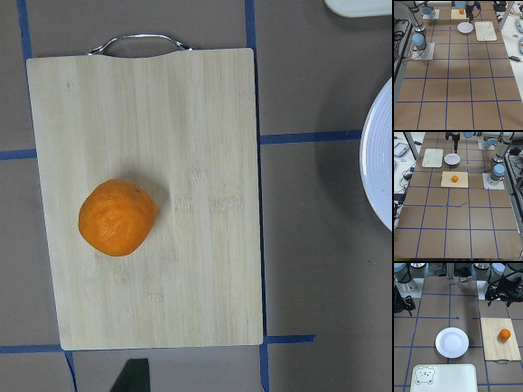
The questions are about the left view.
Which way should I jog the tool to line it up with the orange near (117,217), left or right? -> Left.
